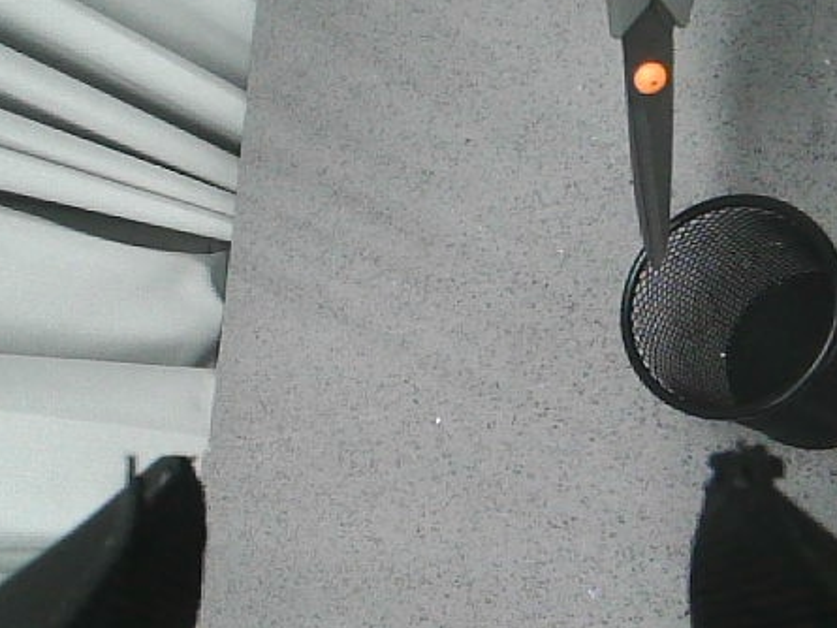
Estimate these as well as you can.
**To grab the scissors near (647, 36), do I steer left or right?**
Right.

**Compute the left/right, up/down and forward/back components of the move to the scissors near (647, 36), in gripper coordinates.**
Right 6.1 cm, up 3.8 cm, forward 18.6 cm.

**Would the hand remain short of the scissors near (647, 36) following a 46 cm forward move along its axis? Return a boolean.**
False

